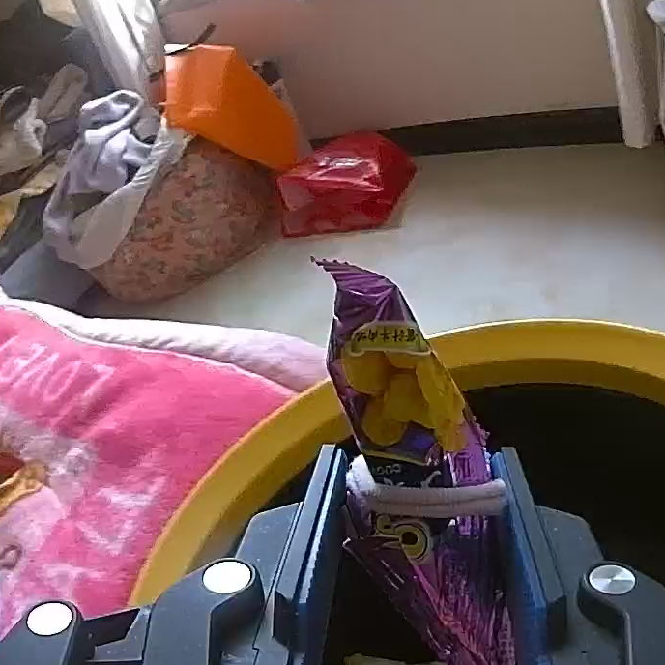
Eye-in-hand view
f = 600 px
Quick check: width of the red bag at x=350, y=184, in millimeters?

Approximately 360 millimeters

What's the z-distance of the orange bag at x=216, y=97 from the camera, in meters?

Approximately 1.363 meters

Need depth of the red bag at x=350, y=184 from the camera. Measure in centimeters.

Approximately 143.3 centimeters

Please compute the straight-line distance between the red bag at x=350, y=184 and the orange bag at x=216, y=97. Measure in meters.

Approximately 0.418 meters

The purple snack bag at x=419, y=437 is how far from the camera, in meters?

Approximately 0.100 meters

